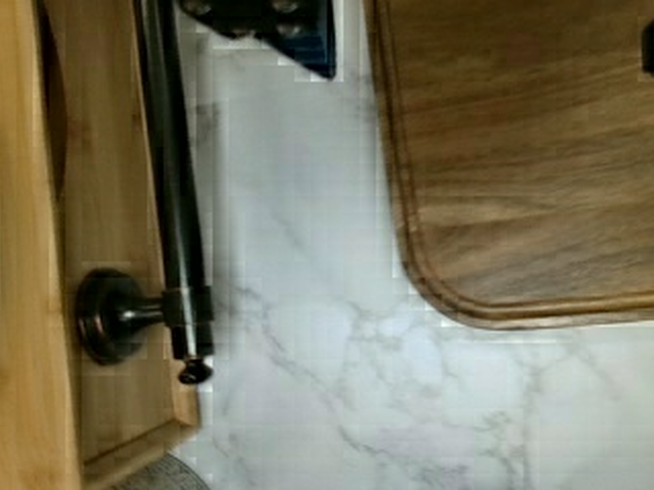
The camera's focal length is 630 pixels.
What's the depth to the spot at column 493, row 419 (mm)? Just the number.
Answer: 373
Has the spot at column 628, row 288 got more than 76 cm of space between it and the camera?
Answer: no
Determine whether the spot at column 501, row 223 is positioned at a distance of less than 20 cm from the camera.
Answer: no
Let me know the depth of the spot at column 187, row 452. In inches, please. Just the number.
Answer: 16.6
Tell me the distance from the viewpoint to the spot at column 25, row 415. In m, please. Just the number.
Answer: 0.301
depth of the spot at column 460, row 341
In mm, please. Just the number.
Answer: 379
